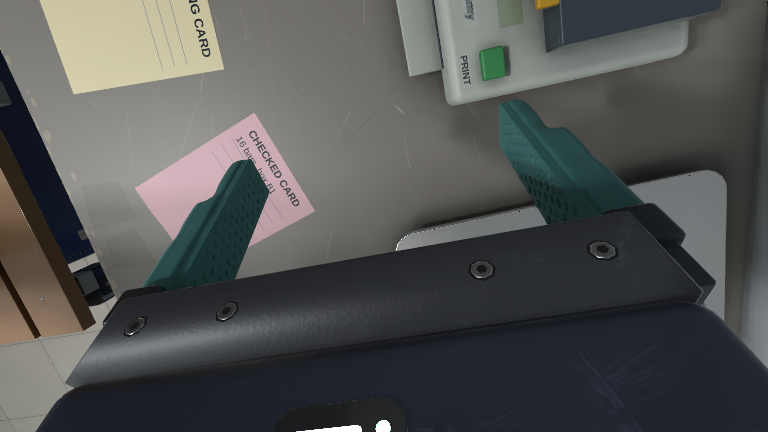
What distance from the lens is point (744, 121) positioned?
0.910ft

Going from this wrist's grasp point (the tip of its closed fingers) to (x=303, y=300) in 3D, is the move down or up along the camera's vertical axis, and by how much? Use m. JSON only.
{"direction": "down", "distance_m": 0.046}

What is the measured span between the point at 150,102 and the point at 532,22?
0.326m

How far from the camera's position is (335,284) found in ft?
0.213

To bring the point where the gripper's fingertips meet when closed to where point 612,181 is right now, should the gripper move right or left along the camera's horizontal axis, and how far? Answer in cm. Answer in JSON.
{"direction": "right", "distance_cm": 6.5}

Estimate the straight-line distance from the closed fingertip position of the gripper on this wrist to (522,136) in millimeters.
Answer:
63

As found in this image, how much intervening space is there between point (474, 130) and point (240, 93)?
21.2 centimetres

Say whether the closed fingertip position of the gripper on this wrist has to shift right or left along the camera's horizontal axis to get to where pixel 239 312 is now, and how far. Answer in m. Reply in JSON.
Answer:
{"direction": "left", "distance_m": 0.024}

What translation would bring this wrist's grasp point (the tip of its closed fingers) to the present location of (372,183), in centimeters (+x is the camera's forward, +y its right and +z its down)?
(16.1, -0.7, -0.1)

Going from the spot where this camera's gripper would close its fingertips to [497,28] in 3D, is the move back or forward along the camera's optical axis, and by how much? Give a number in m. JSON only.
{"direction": "forward", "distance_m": 0.074}

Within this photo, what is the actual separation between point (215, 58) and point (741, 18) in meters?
0.429

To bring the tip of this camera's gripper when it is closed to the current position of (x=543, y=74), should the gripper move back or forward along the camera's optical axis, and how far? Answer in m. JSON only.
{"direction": "forward", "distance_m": 0.080}

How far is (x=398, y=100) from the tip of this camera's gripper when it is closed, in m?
0.158

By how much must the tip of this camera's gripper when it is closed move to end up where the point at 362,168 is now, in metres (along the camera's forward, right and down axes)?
(0.158, -0.016, -0.015)

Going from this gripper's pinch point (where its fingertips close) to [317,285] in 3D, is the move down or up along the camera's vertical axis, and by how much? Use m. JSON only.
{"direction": "down", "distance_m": 0.043}

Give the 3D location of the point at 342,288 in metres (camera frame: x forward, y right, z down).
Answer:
(0.064, -0.008, 0.014)

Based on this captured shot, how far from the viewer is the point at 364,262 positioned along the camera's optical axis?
6.8 cm

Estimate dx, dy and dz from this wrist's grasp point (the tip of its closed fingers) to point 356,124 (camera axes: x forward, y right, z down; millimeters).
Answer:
(148, -20, -53)

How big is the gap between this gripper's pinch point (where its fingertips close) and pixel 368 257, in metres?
0.090

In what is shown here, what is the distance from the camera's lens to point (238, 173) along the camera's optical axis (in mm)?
141
